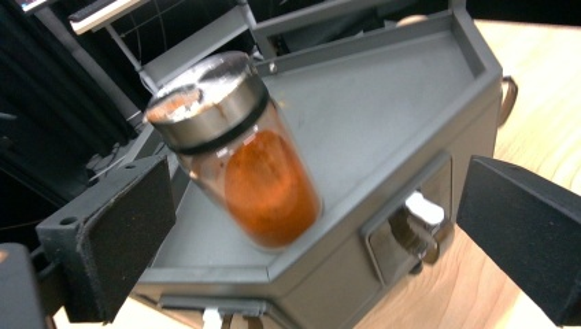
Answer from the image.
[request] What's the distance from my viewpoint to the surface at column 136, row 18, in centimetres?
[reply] 217.1
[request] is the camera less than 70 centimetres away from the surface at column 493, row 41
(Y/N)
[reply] Y.
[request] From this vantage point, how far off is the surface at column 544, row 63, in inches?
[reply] 13.3
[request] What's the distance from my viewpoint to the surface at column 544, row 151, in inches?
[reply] 10.5
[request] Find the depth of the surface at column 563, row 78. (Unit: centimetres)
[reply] 31.6
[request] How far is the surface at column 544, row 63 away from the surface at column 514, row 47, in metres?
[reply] 0.049
